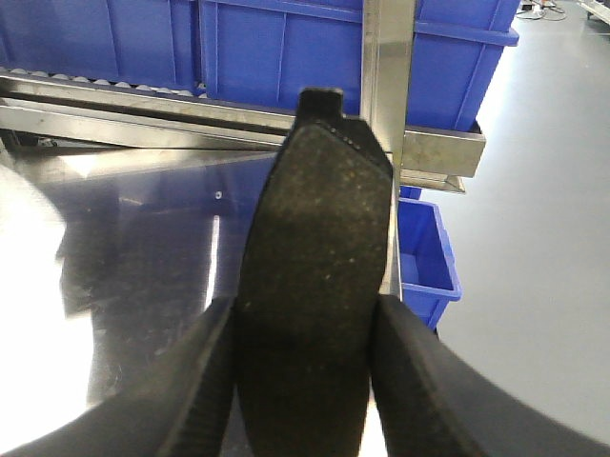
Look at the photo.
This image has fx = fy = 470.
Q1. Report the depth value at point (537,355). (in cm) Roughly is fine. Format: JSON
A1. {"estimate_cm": 138}

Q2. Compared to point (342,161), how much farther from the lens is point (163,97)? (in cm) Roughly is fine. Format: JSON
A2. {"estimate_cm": 62}

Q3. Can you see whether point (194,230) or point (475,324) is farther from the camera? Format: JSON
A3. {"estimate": "point (475,324)"}

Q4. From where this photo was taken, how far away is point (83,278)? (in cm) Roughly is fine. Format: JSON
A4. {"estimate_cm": 49}

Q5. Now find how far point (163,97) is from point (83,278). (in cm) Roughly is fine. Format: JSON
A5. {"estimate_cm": 34}

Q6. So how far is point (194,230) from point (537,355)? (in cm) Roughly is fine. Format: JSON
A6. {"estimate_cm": 122}

